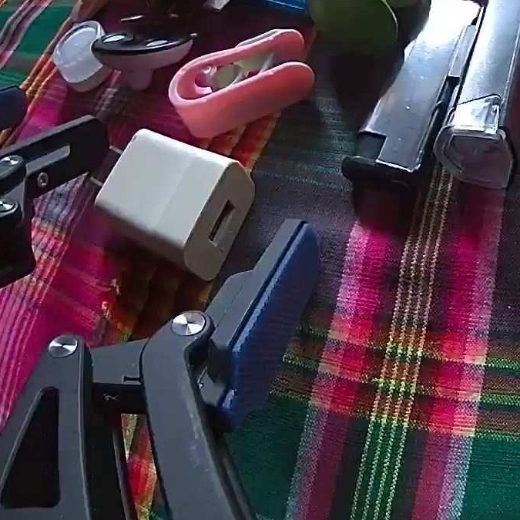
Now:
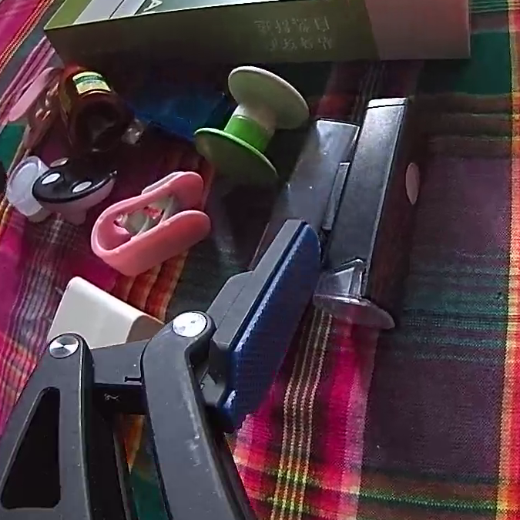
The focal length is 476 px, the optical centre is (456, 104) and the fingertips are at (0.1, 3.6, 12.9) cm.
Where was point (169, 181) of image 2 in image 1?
[269, 36]
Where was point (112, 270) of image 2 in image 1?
[187, 126]
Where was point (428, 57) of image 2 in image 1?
out of view
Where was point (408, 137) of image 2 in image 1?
out of view
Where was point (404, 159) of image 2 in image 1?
out of view
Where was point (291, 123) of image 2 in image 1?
out of view
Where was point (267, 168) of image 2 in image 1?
[390, 23]
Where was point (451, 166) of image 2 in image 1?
out of view
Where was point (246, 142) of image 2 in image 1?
out of view
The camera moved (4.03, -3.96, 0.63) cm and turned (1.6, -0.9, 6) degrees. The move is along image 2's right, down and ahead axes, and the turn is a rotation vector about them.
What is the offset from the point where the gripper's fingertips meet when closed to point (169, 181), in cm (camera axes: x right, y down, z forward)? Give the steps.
In image 1: (269, 36)
Lens distortion: too large to triangulate
Estimated depth ≈ 14.4 cm
Right of the camera ≈ -10.1 cm
Down from the camera ≈ 2.7 cm
Offset = (right, down, depth) - fingertips = (-10.1, 2.7, 14.4) - (0.1, 3.6, 12.9) = (-10.2, -0.9, 1.5) cm
Between the fingers? no
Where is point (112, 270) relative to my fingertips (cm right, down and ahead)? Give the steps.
In image 1: (187, 126)
Lens distortion: too large to triangulate
Estimated depth ≈ 13.8 cm
Right of the camera ≈ -13.2 cm
Down from the camera ≈ 6.3 cm
Offset = (right, down, depth) - fingertips = (-13.2, 6.3, 13.8) - (0.1, 3.6, 12.9) = (-13.3, 2.7, 0.9) cm
Between the fingers? no
